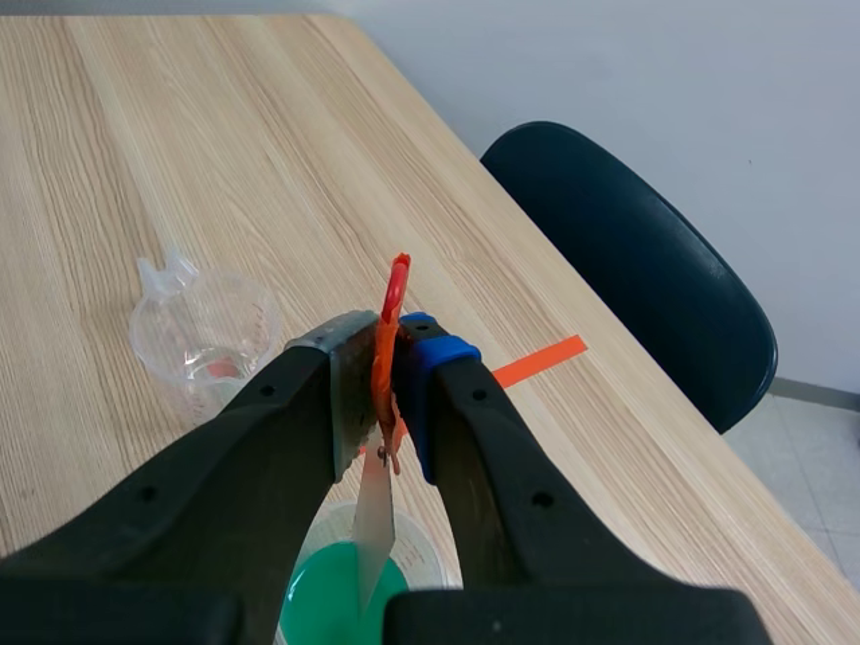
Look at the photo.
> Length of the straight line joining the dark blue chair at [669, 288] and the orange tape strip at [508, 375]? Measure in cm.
About 22.2 cm, straight-line.
